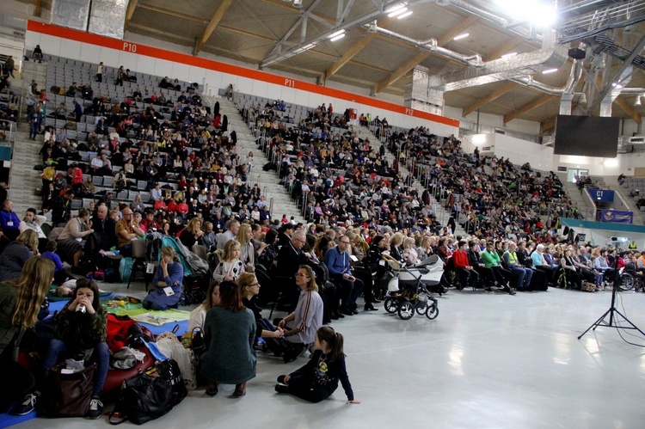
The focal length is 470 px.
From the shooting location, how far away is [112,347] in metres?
3.96

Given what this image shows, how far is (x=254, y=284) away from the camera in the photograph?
441 centimetres

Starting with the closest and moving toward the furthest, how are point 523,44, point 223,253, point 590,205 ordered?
1. point 223,253
2. point 523,44
3. point 590,205

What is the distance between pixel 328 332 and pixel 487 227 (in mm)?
18422

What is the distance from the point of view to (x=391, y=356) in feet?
17.0

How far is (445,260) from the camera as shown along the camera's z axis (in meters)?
11.3

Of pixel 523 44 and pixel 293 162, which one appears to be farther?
pixel 523 44

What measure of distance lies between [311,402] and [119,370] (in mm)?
1495

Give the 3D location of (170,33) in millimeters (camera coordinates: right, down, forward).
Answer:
(-6924, -8238, 21609)

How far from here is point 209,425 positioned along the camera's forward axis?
3.23 meters

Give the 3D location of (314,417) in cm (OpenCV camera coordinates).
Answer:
(-6, 149, 348)

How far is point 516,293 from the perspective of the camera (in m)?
11.5

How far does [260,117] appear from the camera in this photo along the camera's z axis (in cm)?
2005

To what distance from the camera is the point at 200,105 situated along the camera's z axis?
18734mm

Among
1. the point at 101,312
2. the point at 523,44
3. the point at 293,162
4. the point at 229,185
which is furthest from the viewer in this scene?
the point at 523,44

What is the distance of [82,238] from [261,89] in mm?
16591

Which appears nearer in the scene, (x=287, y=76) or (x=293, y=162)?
(x=293, y=162)

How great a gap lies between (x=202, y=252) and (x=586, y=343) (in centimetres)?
582

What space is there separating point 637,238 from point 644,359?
24322 mm

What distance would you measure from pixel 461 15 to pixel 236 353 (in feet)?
66.0

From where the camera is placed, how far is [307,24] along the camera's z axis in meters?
20.8

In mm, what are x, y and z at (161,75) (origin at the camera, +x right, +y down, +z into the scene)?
(-7015, -6061, 20609)

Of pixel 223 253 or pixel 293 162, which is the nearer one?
pixel 223 253
